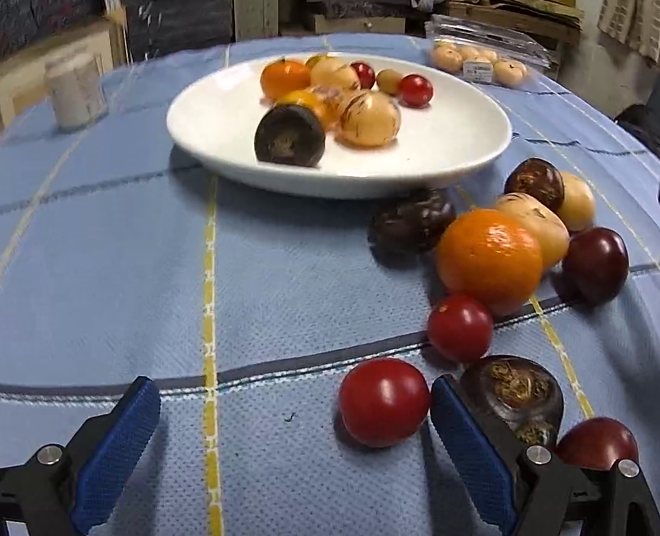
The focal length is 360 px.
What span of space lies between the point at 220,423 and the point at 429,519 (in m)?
0.084

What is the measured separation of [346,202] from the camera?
21.0cm

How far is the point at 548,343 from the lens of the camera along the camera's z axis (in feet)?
0.487

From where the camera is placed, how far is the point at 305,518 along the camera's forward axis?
99mm

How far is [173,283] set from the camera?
16.6 centimetres

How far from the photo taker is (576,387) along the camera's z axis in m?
0.132

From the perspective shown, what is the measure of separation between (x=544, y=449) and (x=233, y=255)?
6.23 inches

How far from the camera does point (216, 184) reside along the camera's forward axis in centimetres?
22.3

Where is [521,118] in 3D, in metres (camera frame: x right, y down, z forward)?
(0.212, -0.163, 0.333)

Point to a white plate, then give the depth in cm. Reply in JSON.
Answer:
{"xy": [206, 120], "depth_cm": 25.5}

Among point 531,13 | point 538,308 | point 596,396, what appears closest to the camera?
point 596,396

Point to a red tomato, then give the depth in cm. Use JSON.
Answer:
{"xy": [383, 402], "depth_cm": 10.4}

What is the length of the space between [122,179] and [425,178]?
21.0 cm

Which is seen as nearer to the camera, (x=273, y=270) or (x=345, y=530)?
(x=345, y=530)

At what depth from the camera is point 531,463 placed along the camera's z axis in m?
0.066

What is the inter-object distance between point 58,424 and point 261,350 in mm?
97

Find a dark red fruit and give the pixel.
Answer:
(594,442)

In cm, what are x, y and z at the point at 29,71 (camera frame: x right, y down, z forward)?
(-105.6, -73.6, 82.2)

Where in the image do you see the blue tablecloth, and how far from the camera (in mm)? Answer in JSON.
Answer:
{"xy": [59, 261], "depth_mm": 173}

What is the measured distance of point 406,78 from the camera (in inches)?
11.45

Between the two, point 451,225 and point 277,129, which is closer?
point 451,225
